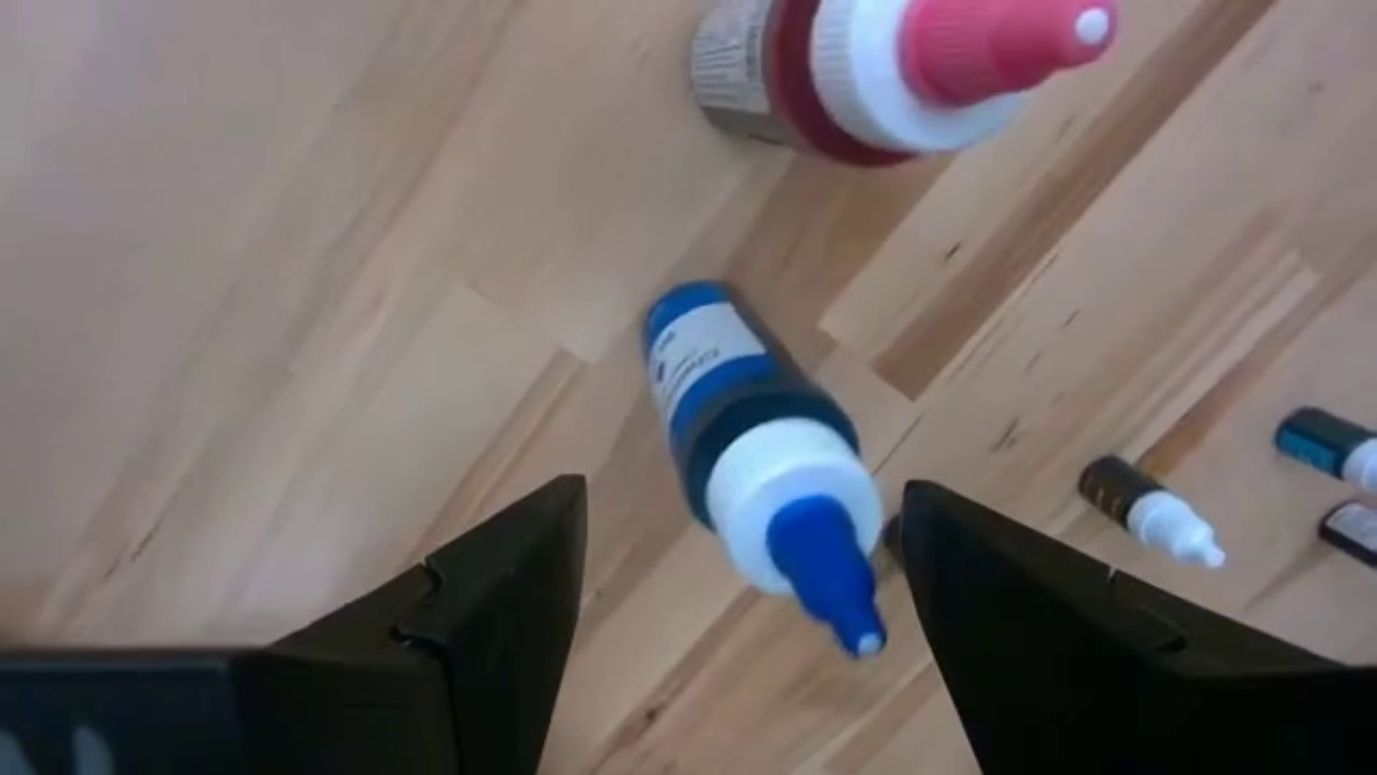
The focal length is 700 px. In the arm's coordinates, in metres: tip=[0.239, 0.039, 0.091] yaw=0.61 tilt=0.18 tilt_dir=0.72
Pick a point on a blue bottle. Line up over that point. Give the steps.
Blue bottle: at (721, 388)
Spot straight below the gripper: (758, 514)
Gap right in the picture ≈ 0.000 m
Gap up in the picture ≈ 0.012 m
Picture right, in the arm's axes = (cos(yaw), sin(yaw)) = (cos(0.61), sin(0.61)) = (0.820, 0.573)
Picture up, in the arm's axes = (-sin(yaw), cos(yaw)) = (-0.573, 0.820)
Move = gap right × picture right + gap up × picture up = 0.000 × (0.820, 0.573) + 0.012 × (-0.573, 0.820) = (-0.007, 0.010) m
New position = tip + move = (0.239, 0.039) + (-0.007, 0.010) = (0.232, 0.049) m
Distance to move = √((-0.007)² + 0.010²) = 0.012 m
Lined up to begin with (within 0.02 m)? 0.012 < 0.02, so yes
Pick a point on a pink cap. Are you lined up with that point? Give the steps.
Pink cap: at (973, 44)
Spot straight below the gripper: (758, 514)
Gap right in the picture ≈ 0.017 m
Gap up in the picture ≈ 0.065 m
Picture right, in the arm's axes = (cos(yaw), sin(yaw)) = (cos(0.61), sin(0.61)) = (0.820, 0.573)
Picture up, in the arm's axes = (-sin(yaw), cos(yaw)) = (-0.573, 0.820)
Move = gap right × picture right + gap up × picture up = 0.017 × (0.820, 0.573) + 0.065 × (-0.573, 0.820) = (-0.023, 0.063) m
New position = tip + move = (0.239, 0.039) + (-0.023, 0.063) = (0.216, 0.102) m
Distance to move = √((-0.023)² + 0.063²) = 0.067 m
Lined up (within 0.02 m)? 0.067 ≥ 0.02, so no
